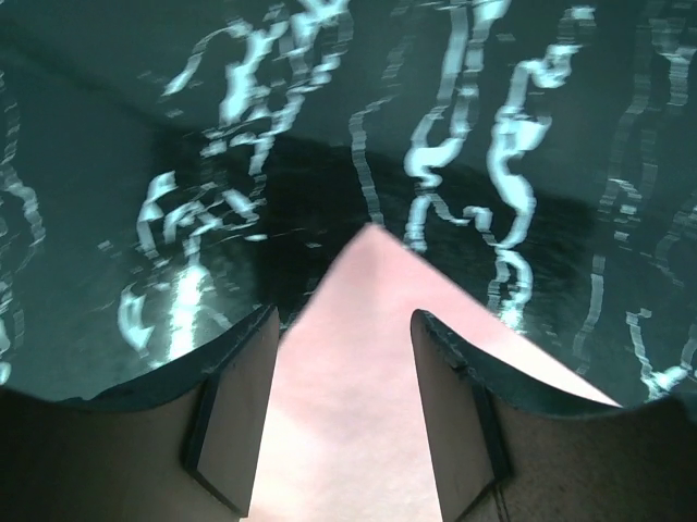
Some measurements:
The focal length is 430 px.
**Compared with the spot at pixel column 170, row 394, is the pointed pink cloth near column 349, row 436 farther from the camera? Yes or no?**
yes

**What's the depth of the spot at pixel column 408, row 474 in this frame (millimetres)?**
218 mm

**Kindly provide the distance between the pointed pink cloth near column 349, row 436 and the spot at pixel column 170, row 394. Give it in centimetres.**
15.3 cm

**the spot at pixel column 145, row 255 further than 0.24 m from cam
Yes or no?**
no

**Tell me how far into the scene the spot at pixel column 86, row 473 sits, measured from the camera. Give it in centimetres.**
4.8 cm

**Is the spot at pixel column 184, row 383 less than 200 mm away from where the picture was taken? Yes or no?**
yes

